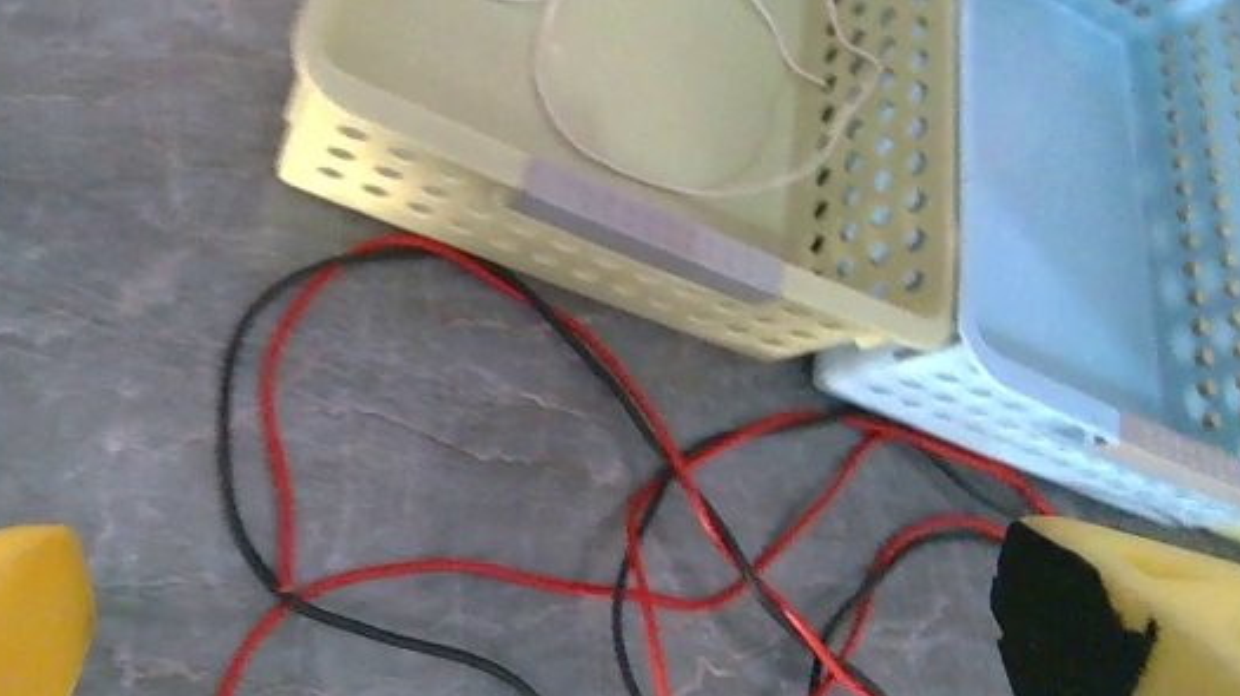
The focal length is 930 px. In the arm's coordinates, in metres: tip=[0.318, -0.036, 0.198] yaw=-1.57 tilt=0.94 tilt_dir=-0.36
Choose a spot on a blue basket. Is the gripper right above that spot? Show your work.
Blue basket: pixel (1069, 201)
Spot straight below the gripper: (244, 602)
Error right in the image: about 0.363 m
Error up in the image: about 0.180 m
Image right, in the arm's axes = (cos(yaw), sin(yaw)) = (cos(-1.57), sin(-1.57)) = (0.001, -1.000)
Image up, in the arm's axes = (-sin(yaw), cos(yaw)) = (1.000, 0.001)
Move = error right * image right + error up * image up = 0.363 * (0.001, -1.000) + 0.180 * (1.000, 0.001) = (0.180, -0.363) m
Target = tip + move = (0.318, -0.036) + (0.180, -0.363) = (0.498, -0.399) m
Distance to move = sqrt(0.180^2 + (-0.363)^2) = 0.405 m
Lined up (within 0.02 m)? 0.405 >= 0.02, so no
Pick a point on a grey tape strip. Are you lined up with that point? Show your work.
Grey tape strip: pixel (642, 225)
Spot straight below the gripper: (244, 602)
Error right in the image: about 0.078 m
Error up in the image: about 0.091 m
Image right, in the arm's axes = (cos(yaw), sin(yaw)) = (cos(-1.57), sin(-1.57)) = (0.001, -1.000)
Image up, in the arm's axes = (-sin(yaw), cos(yaw)) = (1.000, 0.001)
Move = error right * image right + error up * image up = 0.078 * (0.001, -1.000) + 0.091 * (1.000, 0.001) = (0.091, -0.078) m
Target = tip + move = (0.318, -0.036) + (0.091, -0.078) = (0.409, -0.114) m
Distance to move = sqrt(0.091^2 + (-0.078)^2) = 0.120 m
Lined up (within 0.02 m)? 0.120 >= 0.02, so no
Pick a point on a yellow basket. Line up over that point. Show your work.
Yellow basket: pixel (383, 168)
Spot straight below the gripper: (244, 602)
Error right in the image: about 0.019 m
Error up in the image: about 0.115 m
Image right, in the arm's axes = (cos(yaw), sin(yaw)) = (cos(-1.57), sin(-1.57)) = (0.001, -1.000)
Image up, in the arm's axes = (-sin(yaw), cos(yaw)) = (1.000, 0.001)
Move = error right * image right + error up * image up = 0.019 * (0.001, -1.000) + 0.115 * (1.000, 0.001) = (0.115, -0.019) m
Target = tip + move = (0.318, -0.036) + (0.115, -0.019) = (0.433, -0.055) m
Distance to move = sqrt(0.115^2 + (-0.019)^2) = 0.117 m
Lined up to begin with (within 0.02 m)? 0.117 >= 0.02, so no
